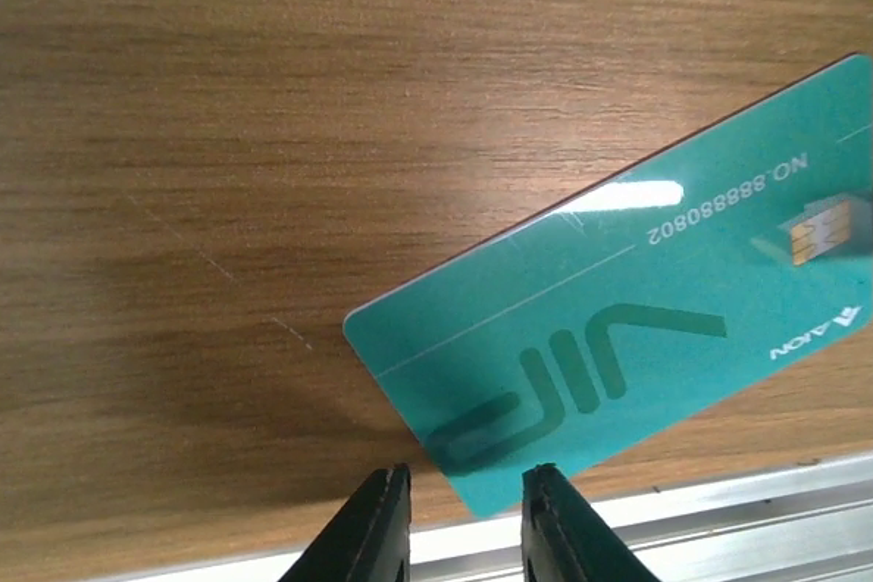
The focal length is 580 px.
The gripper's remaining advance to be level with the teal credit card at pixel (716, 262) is 1.6 cm.
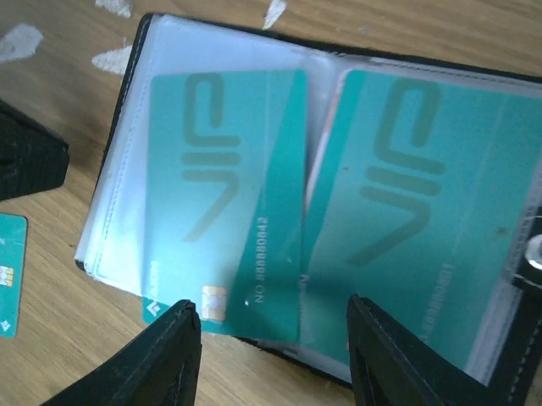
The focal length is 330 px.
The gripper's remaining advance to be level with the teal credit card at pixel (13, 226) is 5.5 cm.
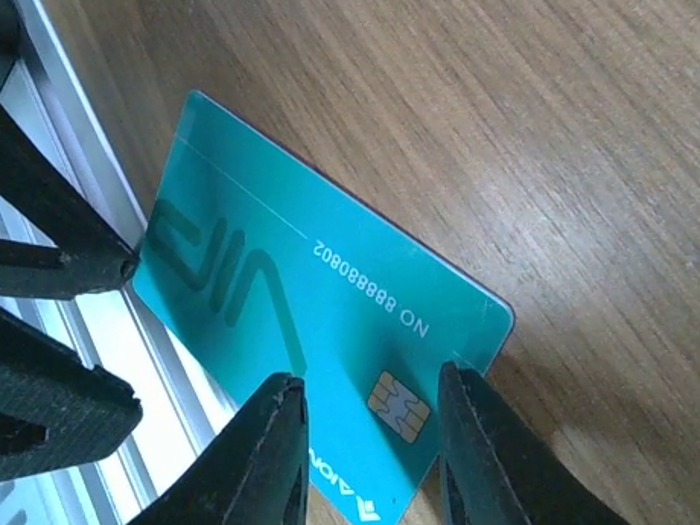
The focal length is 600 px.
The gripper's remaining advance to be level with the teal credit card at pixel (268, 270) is 3.1 cm.
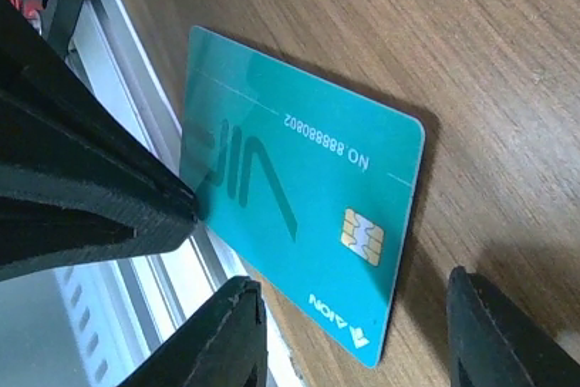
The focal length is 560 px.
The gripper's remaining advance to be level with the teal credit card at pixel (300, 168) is 3.7 cm.
